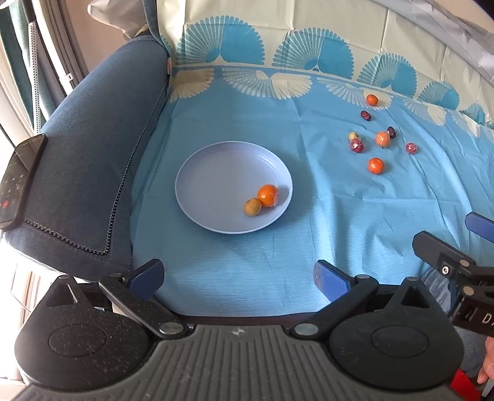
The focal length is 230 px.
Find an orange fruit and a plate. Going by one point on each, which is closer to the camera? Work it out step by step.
Orange fruit: pixel (268, 192), depth ≈ 36.5 cm
Plate: pixel (223, 174), depth ≈ 41.7 cm
Compare the depths: 36.5 < 41.7
Closer: orange fruit
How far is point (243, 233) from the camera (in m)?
0.331
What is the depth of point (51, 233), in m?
0.206
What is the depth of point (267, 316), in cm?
29.6
